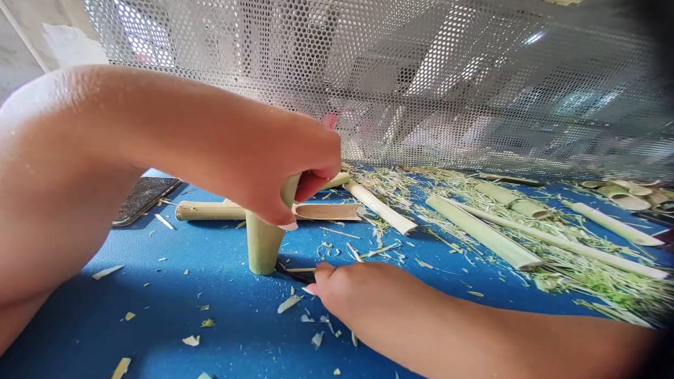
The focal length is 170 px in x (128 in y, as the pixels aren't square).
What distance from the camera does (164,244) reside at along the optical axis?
0.553 feet

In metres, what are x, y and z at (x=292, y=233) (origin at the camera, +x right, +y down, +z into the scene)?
(-0.067, 0.087, 0.243)

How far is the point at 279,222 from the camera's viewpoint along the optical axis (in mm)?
96

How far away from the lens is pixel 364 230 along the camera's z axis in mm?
296

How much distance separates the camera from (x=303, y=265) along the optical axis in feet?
0.655

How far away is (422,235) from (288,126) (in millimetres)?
331

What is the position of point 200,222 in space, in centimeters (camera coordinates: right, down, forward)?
(-20.1, 6.7, 21.3)

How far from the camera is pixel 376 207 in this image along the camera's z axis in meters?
0.341

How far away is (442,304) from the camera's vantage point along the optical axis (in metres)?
0.126

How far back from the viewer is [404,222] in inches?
11.95

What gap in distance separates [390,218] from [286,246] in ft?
0.612

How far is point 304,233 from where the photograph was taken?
0.251m

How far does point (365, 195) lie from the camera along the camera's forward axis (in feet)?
1.209

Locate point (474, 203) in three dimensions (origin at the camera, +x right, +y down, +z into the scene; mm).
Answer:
(324, 46, 509)
